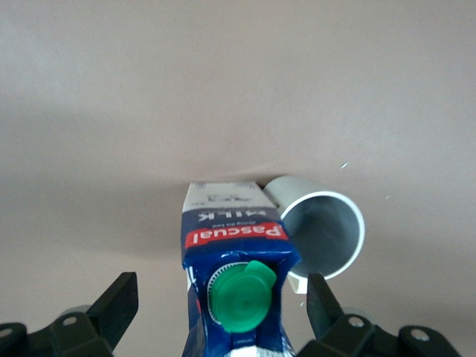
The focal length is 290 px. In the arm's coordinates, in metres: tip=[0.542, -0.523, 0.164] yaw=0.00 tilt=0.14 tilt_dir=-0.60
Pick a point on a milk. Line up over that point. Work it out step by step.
Milk: at (231, 261)
Spot straight below the gripper: (222, 290)
Error right in the image ≈ 0.006 m
Error up in the image ≈ 0.018 m
Image right, in the arm's axes = (cos(yaw), sin(yaw)) = (cos(0.00), sin(0.00)) = (1.000, 0.000)
Image up, in the arm's axes = (-sin(yaw), cos(yaw)) = (0.000, 1.000)
Move = error right · image right + error up · image up = 0.006 · (1.000, 0.000) + 0.018 · (0.000, 1.000) = (0.006, 0.018) m
New position = tip + move = (0.542, -0.523) + (0.006, 0.018) = (0.548, -0.505) m
Distance to move = √(0.006² + 0.018²) = 0.019 m
Already lined up (within 0.02 m)? 0.019 < 0.02, so yes
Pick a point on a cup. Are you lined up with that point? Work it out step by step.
Cup: at (321, 231)
Spot straight below the gripper: (222, 290)
Error right in the image ≈ 0.110 m
Error up in the image ≈ -0.015 m, after correcting for the viewing angle (in raw pixels, the point is above the landing spot)
Image right, in the arm's axes = (cos(yaw), sin(yaw)) = (cos(0.00), sin(0.00)) = (1.000, 0.000)
Image up, in the arm's axes = (-sin(yaw), cos(yaw)) = (0.000, 1.000)
Move = error right · image right + error up · image up = 0.110 · (1.000, 0.000) + (-0.015) · (0.000, 1.000) = (0.110, -0.015) m
New position = tip + move = (0.542, -0.523) + (0.110, -0.015) = (0.652, -0.538) m
Distance to move = √(0.110² + (-0.015)²) = 0.111 m
Lined up (within 0.02 m)? 0.111 ≥ 0.02, so no
